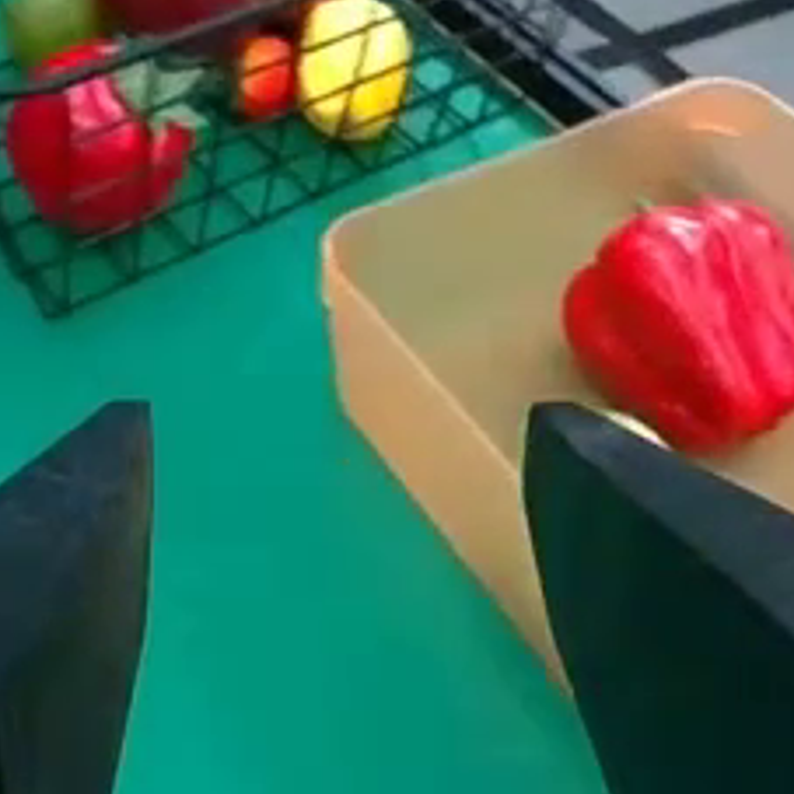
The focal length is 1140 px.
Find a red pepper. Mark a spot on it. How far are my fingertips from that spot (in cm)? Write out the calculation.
Where the fingertips would meet: at (369, 463), depth ≈ 10.9 cm
Red pepper: at (697, 320), depth ≈ 34.2 cm
Forward = object depth - fingertip depth = 34.2 - 10.9 = 23.3 cm
Right of the fingertips ≈ 12.1 cm
Down from the fingertips ≈ -0.3 cm
Distance = √(forward² + right² + down²) = √(23.3² + 12.1² + (-0.3)²) = 26.3 cm
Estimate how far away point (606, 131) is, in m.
0.39
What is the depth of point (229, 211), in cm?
45.3
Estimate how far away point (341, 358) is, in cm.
36.3
